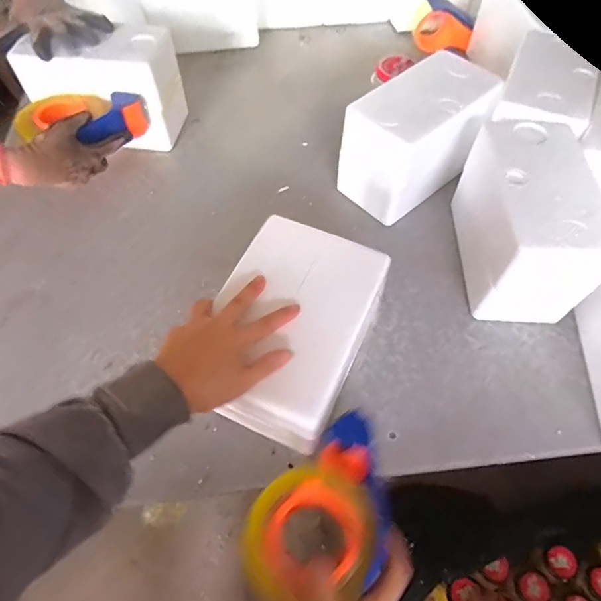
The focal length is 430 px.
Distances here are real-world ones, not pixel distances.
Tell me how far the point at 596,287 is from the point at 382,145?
314 mm

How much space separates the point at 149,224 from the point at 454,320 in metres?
0.476

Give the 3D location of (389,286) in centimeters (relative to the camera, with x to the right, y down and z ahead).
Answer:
(12.5, -2.0, 61.3)

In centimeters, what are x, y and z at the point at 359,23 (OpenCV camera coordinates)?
(13.3, -62.6, 98.3)

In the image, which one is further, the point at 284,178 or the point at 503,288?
the point at 284,178

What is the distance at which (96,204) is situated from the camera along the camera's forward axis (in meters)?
0.683

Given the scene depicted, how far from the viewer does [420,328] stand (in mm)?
579

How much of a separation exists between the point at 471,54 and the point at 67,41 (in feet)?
2.494

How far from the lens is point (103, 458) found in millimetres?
306

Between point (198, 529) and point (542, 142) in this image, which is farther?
point (198, 529)

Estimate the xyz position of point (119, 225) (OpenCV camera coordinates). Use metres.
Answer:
(-0.281, -0.115, 0.672)

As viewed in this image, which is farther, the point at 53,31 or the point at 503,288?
the point at 53,31

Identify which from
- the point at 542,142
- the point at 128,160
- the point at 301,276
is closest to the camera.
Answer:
the point at 301,276

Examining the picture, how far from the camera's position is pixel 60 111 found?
65.3 centimetres

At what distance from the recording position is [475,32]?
2.901 feet

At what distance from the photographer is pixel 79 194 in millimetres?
685

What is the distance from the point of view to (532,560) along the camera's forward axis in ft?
2.972

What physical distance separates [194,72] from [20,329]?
0.616 metres

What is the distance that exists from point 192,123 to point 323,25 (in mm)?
410

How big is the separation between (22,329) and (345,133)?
1.703 ft

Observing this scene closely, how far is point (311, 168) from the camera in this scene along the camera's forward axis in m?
0.744

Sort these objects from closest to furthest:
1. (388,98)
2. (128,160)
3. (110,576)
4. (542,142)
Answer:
1. (542,142)
2. (388,98)
3. (128,160)
4. (110,576)

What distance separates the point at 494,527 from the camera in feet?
3.184
